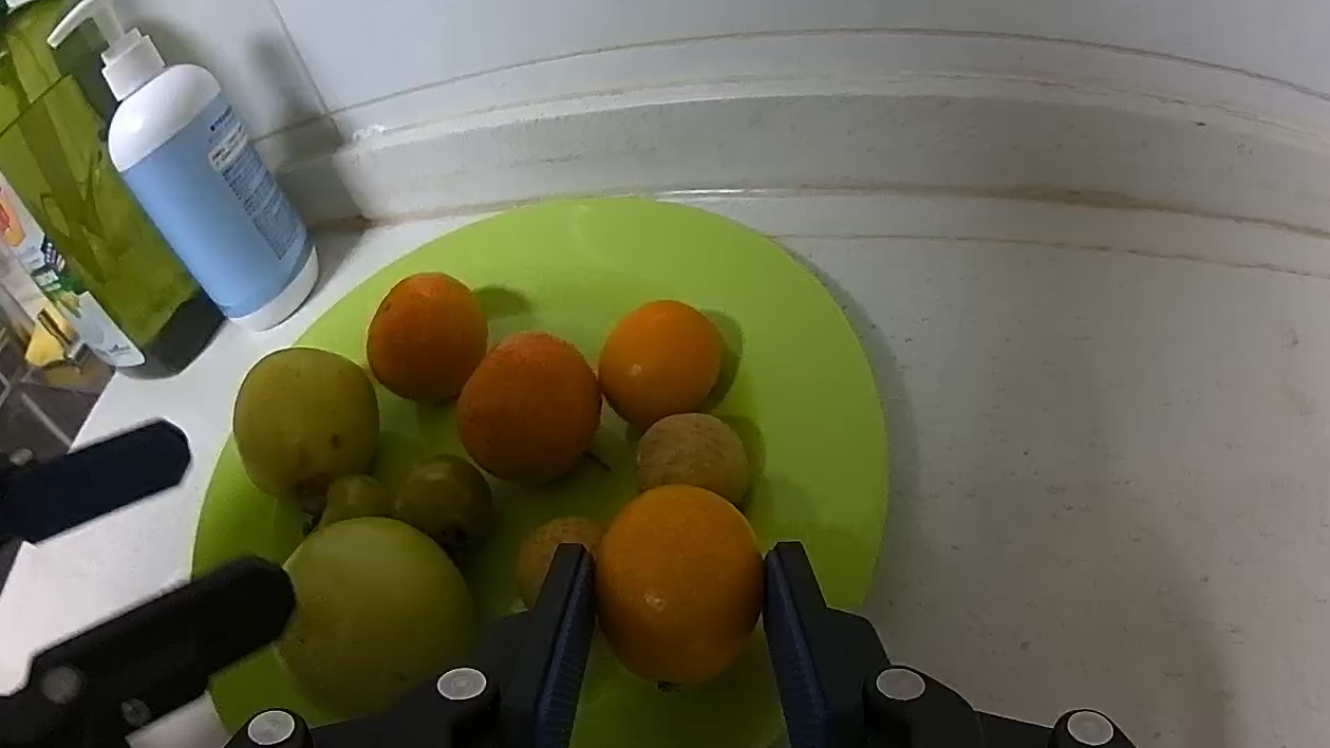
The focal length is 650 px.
To crop the green dish-soap bottle near 126,285 out of this picture while leaving the large orange near 530,399 in, which edge, left or right, should the crop come from?
Options: left | right
Answer:
left
In standard image coordinates, where y grows downward, which of the large orange near 530,399 or the green dish-soap bottle near 126,285 has the larger y value?
Options: the large orange | the green dish-soap bottle
Answer:
the large orange
Sweeping the large orange near 530,399 closer to the green dish-soap bottle near 126,285: fingers go on which side of the large orange near 530,399, left or right, in the camera view?
Options: left | right
Answer:
right
If depth is the z coordinate along the optical axis, pointing away from the lens, is the depth of the large orange near 530,399 higher than that of the green dish-soap bottle near 126,285?
Options: yes | no
Answer:
no
